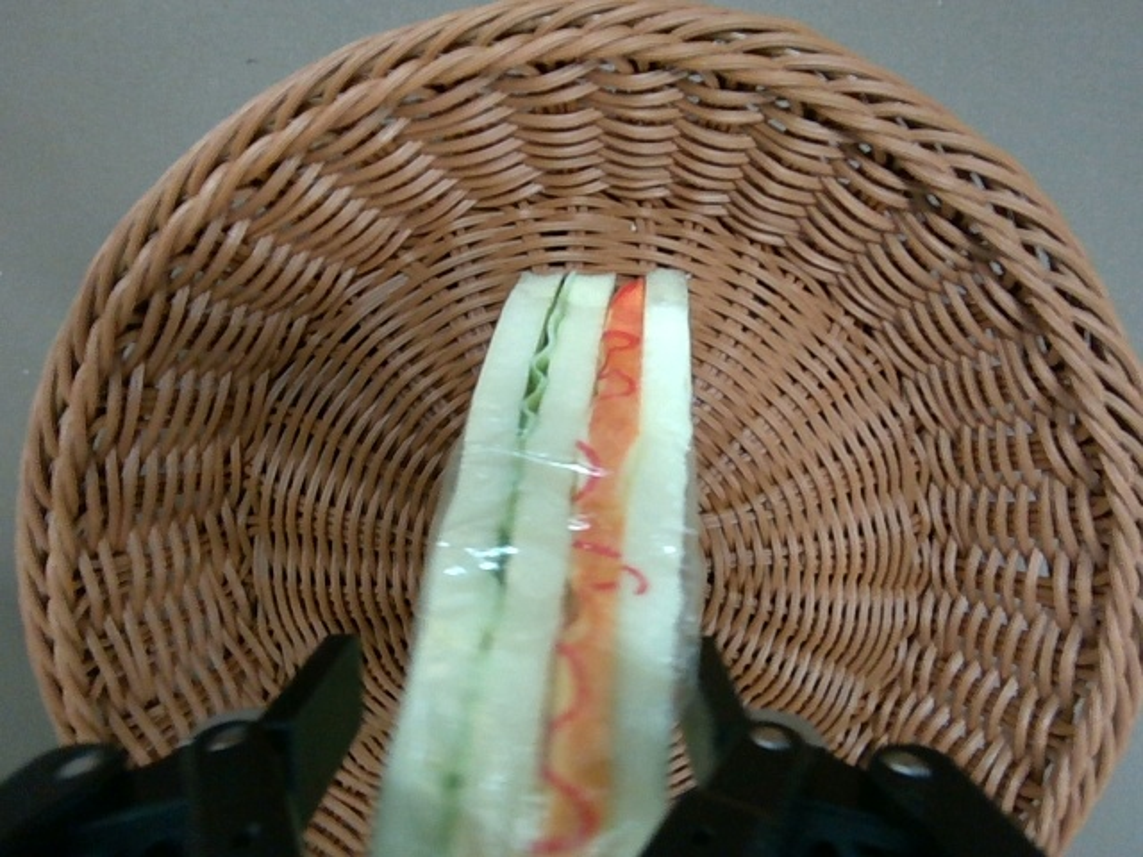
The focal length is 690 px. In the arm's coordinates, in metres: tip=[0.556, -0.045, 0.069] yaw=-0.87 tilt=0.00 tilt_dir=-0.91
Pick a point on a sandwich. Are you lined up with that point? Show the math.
Sandwich: pixel (563, 590)
Spot straight below the gripper: (525, 659)
Offset right in the image ≈ 0.010 m
Offset up in the image ≈ 0.027 m
Image right, in the arm's axes = (cos(yaw), sin(yaw)) = (cos(-0.87), sin(-0.87)) = (0.645, -0.764)
Image up, in the arm's axes = (-sin(yaw), cos(yaw)) = (0.764, 0.645)
Move = offset right × image right + offset up × image up = 0.010 × (0.645, -0.764) + 0.027 × (0.764, 0.645) = (0.027, 0.010) m
New position = tip + move = (0.556, -0.045) + (0.027, 0.010) = (0.583, -0.035) m
Distance to move = √(0.027² + 0.010²) = 0.029 m
Lined up (within 0.02 m)? 0.029 ≥ 0.02, so no
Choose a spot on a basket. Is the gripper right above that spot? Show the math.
Basket: pixel (216, 449)
Spot straight below the gripper: (525, 659)
Offset right in the image ≈ -0.094 m
Offset up in the image ≈ 0.042 m
Image right, in the arm's axes = (cos(yaw), sin(yaw)) = (cos(-0.87), sin(-0.87)) = (0.645, -0.764)
Image up, in the arm's axes = (-sin(yaw), cos(yaw)) = (0.764, 0.645)
Move = offset right × image right + offset up × image up = -0.094 × (0.645, -0.764) + 0.042 × (0.764, 0.645) = (-0.029, 0.099) m
New position = tip + move = (0.556, -0.045) + (-0.029, 0.099) = (0.527, 0.054) m
Distance to move = √((-0.029)² + 0.099²) = 0.103 m
Lined up (within 0.02 m)? 0.103 ≥ 0.02, so no
